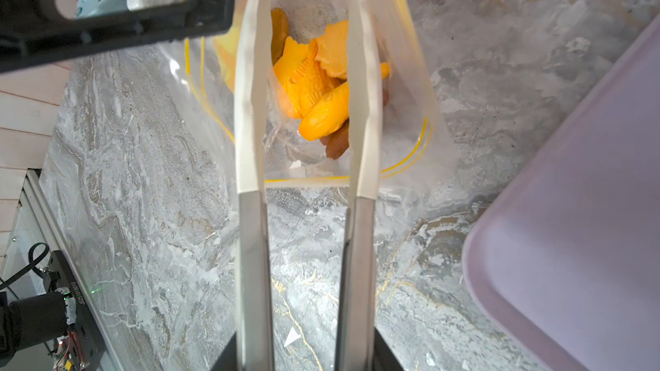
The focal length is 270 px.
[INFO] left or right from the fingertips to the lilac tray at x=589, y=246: right
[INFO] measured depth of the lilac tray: 13.6 centimetres
